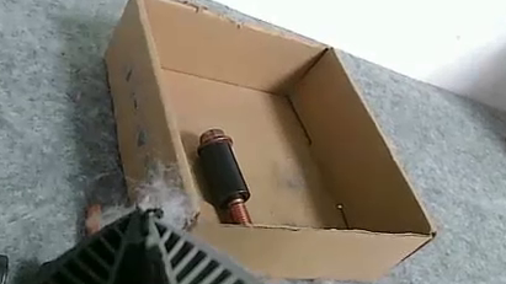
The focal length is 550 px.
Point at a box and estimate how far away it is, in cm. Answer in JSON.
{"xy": [339, 213], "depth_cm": 35.1}
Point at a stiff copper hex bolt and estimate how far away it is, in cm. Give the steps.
Location: (229, 191)
Opposite edges: (207, 185), (241, 173)
Apparent span = sqrt((241 - 207)^2 + (185 - 173)^2) = 36 px
Physical span ≈ 1.9 cm
Distance = focal length * physical span / apparent span = 550 * 1.9 / 36 = 29.0 cm
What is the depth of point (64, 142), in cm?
28.8
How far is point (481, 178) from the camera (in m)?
0.483
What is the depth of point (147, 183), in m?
0.263
